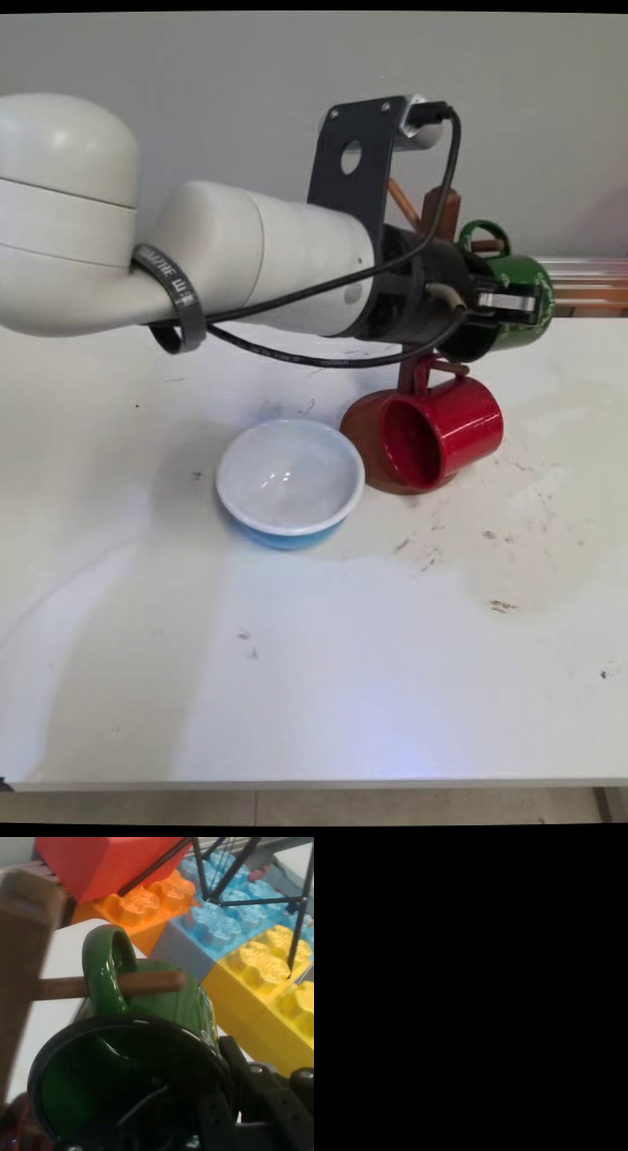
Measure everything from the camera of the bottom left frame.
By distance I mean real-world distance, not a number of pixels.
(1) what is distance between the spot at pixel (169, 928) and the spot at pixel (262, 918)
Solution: 321 millimetres
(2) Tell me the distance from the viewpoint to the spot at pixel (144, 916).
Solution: 917 millimetres
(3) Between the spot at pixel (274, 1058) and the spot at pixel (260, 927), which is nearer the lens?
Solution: the spot at pixel (274, 1058)
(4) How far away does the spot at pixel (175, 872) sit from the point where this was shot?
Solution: 1076 millimetres
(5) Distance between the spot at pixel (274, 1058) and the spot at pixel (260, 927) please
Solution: 411 millimetres
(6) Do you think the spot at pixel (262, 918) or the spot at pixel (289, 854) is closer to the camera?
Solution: the spot at pixel (262, 918)
